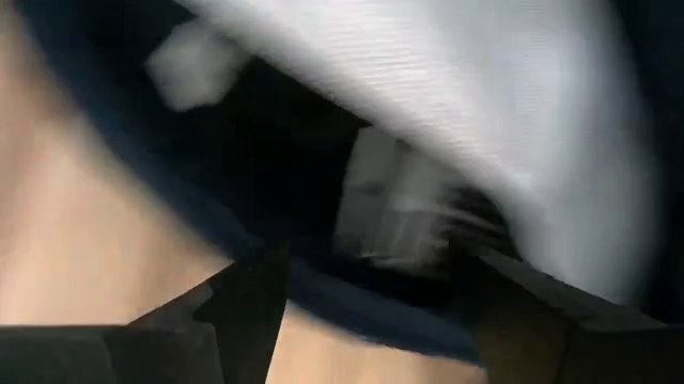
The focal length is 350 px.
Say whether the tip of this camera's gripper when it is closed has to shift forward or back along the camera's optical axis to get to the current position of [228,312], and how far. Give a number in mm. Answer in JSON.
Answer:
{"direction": "back", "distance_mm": 47}

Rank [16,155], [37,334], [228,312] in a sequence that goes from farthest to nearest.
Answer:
1. [16,155]
2. [228,312]
3. [37,334]

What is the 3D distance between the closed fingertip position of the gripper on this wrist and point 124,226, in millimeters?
161

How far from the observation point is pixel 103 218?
0.639 ft

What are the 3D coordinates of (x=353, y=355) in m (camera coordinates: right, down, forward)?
(0.009, 0.113, 0.239)

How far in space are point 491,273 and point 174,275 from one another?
186mm

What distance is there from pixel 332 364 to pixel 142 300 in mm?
127

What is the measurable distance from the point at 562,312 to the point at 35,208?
239mm

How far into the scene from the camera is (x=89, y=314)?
0.635ft

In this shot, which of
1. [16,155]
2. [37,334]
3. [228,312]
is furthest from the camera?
[16,155]

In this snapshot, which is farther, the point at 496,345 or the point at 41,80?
the point at 41,80

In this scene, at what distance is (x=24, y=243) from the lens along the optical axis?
184 millimetres

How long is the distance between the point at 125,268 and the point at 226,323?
0.17 m

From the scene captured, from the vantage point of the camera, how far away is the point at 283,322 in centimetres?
22.5

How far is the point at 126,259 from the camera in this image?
0.20 metres

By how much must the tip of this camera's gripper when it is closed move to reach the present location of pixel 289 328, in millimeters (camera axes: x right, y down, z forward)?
(-44, 70, 117)

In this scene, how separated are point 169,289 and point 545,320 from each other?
202 mm

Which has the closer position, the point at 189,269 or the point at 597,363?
the point at 597,363

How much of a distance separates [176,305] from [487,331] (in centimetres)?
6.9

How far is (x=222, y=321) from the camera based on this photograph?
6.0cm

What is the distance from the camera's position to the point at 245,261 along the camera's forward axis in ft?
0.27

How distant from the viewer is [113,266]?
19.7 centimetres

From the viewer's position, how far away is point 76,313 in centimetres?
19.2

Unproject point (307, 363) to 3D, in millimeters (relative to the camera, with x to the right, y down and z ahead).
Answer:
(-22, 114, 230)

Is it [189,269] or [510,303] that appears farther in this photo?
[189,269]

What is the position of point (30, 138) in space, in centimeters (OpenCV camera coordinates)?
(-16.6, -2.9, 18.4)

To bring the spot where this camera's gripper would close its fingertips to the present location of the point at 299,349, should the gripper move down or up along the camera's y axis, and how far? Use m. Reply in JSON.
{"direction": "down", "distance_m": 0.085}
